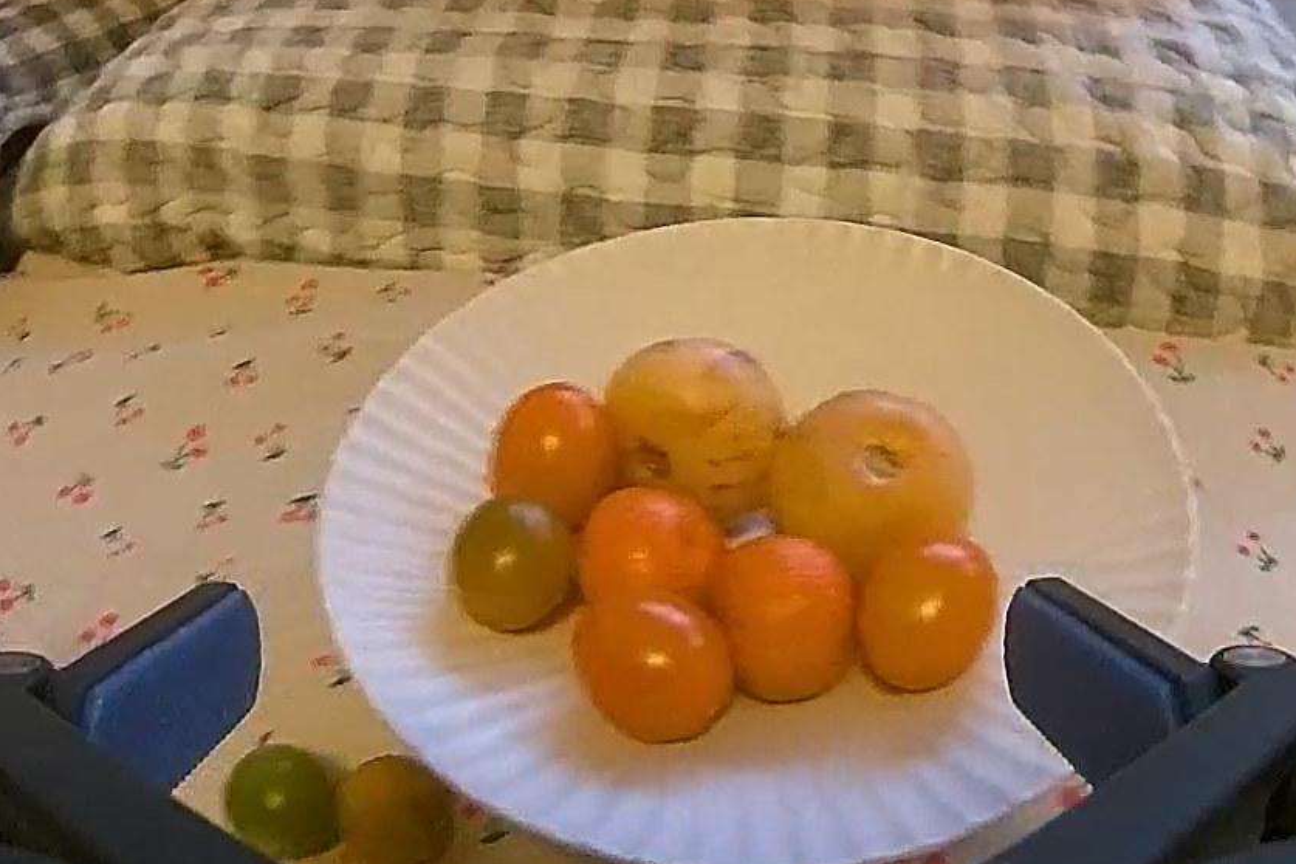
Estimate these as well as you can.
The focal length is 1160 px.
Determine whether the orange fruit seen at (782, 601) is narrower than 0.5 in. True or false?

False

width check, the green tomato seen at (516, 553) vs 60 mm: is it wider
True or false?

False

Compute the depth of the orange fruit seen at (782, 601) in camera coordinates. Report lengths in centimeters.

24.1 cm

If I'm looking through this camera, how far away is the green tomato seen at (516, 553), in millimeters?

257 mm

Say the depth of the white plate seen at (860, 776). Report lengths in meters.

0.222 m

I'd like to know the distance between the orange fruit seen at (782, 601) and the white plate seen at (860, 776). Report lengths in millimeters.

42 mm

